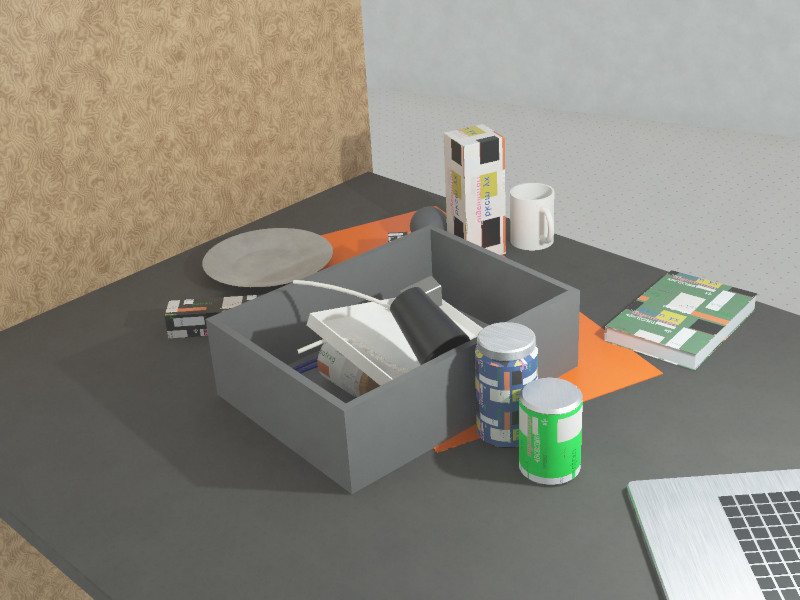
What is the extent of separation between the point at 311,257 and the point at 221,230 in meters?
0.210

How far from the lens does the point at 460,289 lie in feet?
5.518

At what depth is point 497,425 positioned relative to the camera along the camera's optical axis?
137.7 centimetres

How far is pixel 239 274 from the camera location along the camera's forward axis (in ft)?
6.047

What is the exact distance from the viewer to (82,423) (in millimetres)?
1498

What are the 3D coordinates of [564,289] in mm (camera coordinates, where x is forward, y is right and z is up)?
(1502, 221, 14)

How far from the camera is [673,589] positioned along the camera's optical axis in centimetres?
115.5

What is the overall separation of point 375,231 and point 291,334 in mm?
441

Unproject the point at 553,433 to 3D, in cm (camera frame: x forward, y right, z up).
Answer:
(128.9, 17.7, -15.4)

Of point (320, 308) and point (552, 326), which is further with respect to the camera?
point (320, 308)

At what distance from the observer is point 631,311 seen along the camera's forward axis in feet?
5.331

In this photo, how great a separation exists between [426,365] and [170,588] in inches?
15.40

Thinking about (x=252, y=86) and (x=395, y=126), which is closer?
(x=252, y=86)

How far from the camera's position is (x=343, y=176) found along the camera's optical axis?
7.114 feet

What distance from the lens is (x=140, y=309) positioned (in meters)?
1.768

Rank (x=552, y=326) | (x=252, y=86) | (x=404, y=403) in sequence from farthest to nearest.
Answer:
(x=252, y=86), (x=552, y=326), (x=404, y=403)

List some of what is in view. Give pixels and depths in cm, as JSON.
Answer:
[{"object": "cup", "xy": [425, 325], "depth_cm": 137.2}, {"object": "box", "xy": [476, 186], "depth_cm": 178.2}]

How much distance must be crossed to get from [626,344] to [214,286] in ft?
2.205
